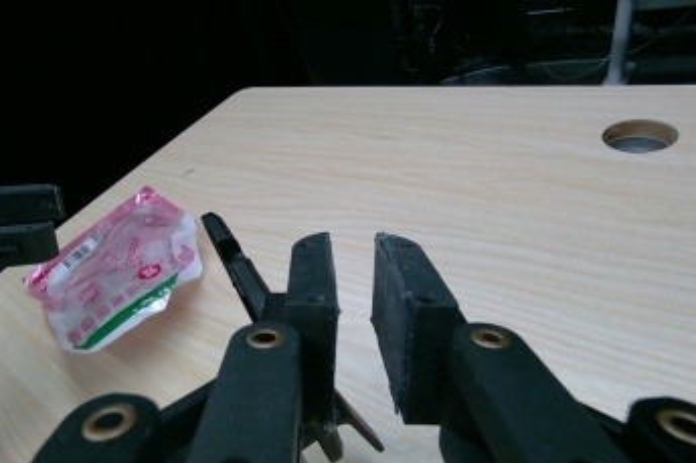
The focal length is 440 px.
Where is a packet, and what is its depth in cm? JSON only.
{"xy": [114, 267], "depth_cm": 38.7}
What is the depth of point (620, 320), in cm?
24.5
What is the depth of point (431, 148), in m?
0.424
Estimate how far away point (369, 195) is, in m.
0.399
